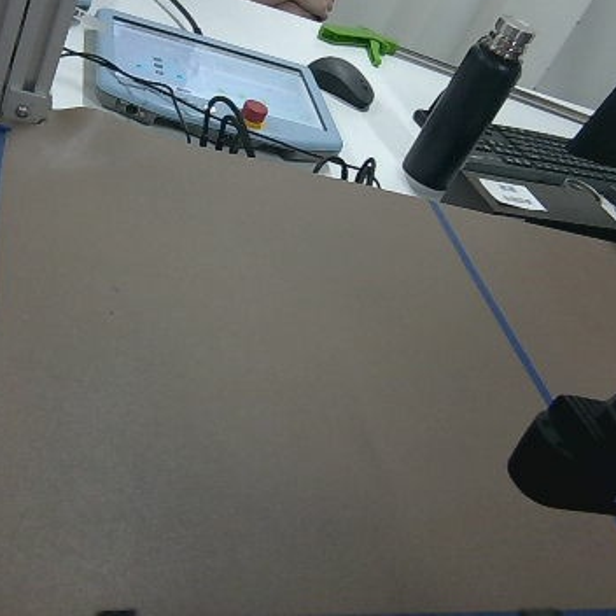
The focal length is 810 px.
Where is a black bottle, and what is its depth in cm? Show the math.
Position in the image: (485, 77)
Edge pixels: (419, 180), (521, 21)
Apparent size = sqrt((521 - 419)**2 + (180 - 21)**2) = 189 px
Physical size ~ 23.0 cm
Depth = focal length * physical size / apparent size = 810 * 23.0 / 189 = 98.6 cm
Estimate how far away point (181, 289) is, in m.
0.522
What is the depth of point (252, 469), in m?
0.429
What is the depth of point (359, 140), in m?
1.079
